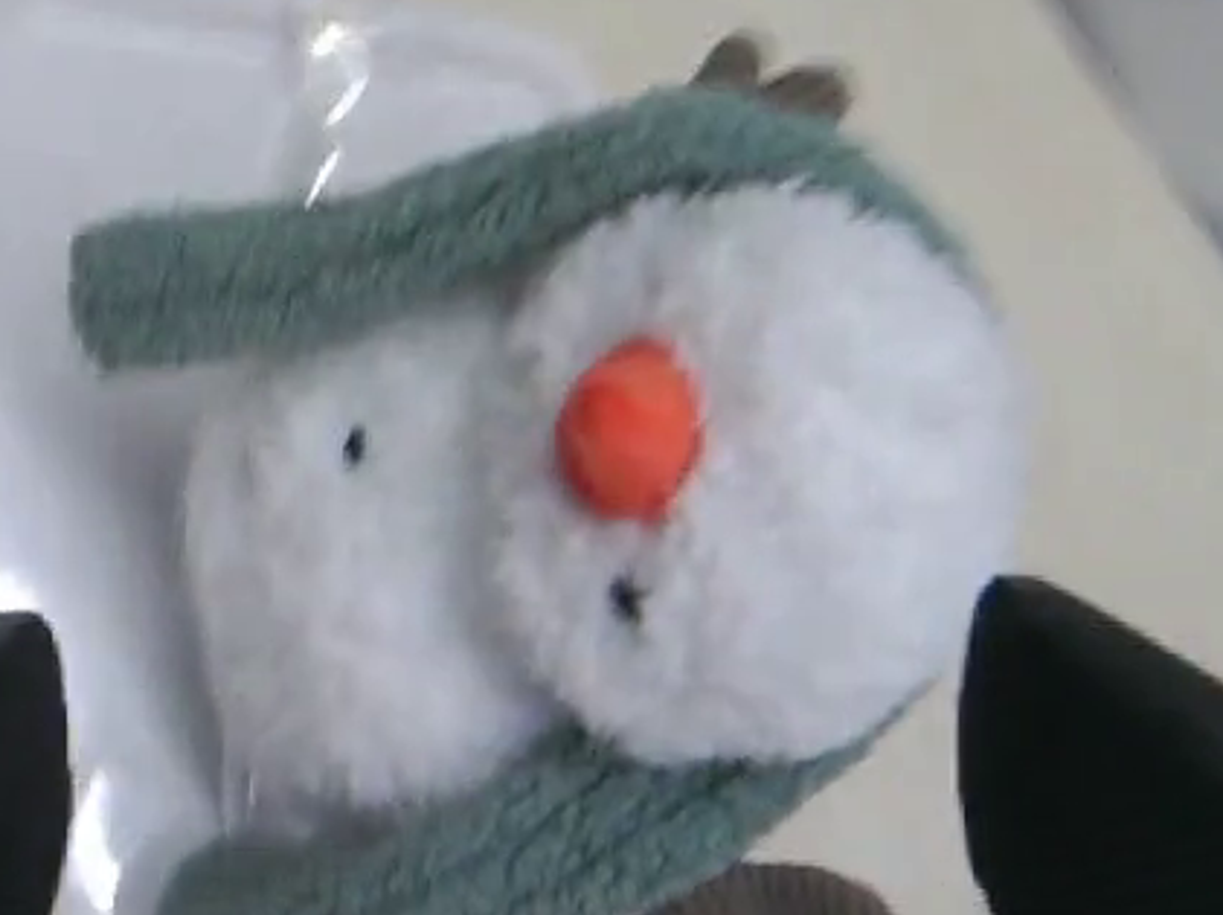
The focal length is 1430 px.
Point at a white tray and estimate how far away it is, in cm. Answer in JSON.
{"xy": [97, 85], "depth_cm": 38.9}
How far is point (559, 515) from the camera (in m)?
0.25
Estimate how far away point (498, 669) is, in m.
0.27
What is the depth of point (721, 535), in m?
0.24
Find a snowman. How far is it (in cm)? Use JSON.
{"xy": [614, 451], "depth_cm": 23.3}
